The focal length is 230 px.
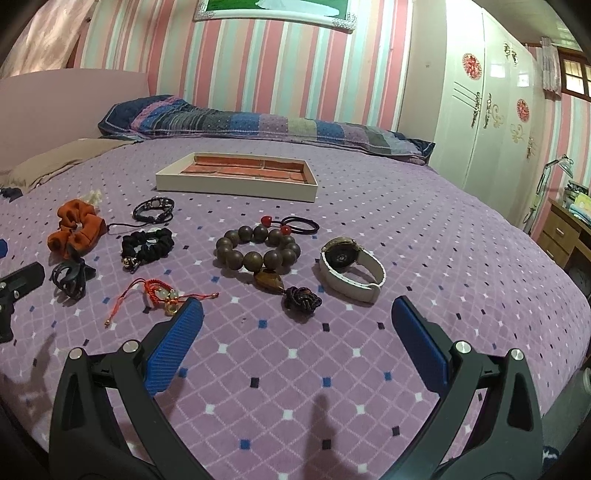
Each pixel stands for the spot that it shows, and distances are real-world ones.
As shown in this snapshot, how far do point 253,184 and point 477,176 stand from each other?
5.947 feet

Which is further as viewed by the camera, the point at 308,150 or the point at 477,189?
the point at 477,189

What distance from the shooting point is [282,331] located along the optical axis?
0.176m

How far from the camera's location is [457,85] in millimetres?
1014

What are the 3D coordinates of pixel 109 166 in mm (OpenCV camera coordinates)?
(-611, -228, 545)

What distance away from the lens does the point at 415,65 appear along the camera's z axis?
131.8 cm

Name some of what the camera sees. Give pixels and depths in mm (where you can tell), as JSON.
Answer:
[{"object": "red string bracelet", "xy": [159, 294]}, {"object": "tray", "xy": [236, 185], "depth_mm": 414}, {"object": "wooden bead bracelet", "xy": [259, 247]}, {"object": "white-strapped watch", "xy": [351, 266], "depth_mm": 269}]

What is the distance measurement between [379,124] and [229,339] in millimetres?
2054

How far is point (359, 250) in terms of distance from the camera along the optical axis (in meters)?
0.252

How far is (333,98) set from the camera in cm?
162.8

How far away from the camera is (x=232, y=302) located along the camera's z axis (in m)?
0.194

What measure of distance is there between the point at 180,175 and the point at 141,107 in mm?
1346

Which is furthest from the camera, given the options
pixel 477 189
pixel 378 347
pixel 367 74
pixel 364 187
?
pixel 367 74

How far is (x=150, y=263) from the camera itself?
0.707 feet

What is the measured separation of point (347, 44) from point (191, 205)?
6.367ft

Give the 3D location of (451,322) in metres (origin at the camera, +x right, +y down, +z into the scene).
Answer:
(0.169, 0.095, 0.191)

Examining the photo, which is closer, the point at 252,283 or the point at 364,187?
the point at 252,283

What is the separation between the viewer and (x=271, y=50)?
139.4cm
